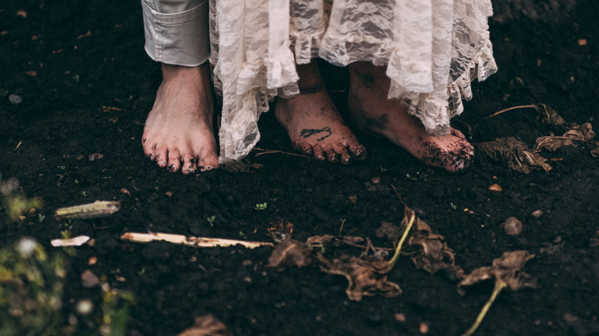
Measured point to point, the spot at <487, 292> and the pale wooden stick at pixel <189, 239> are 39 cm apart.
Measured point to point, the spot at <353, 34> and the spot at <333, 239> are 27 cm apart.
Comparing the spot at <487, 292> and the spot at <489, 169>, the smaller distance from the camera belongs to the spot at <487, 292>.
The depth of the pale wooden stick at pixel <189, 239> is 114 cm.
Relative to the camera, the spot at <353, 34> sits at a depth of 114 cm.
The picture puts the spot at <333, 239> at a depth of 114 cm.
